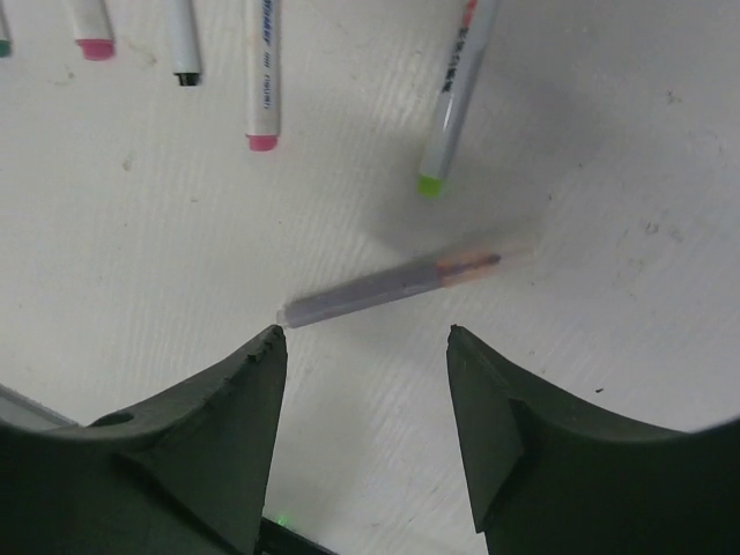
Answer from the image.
Relative to the jaws, the side-to-side position of the white pen near (x=474, y=35) is 4 centimeters right.
To reach the pink cap near (x=96, y=49), the hand has to go left.
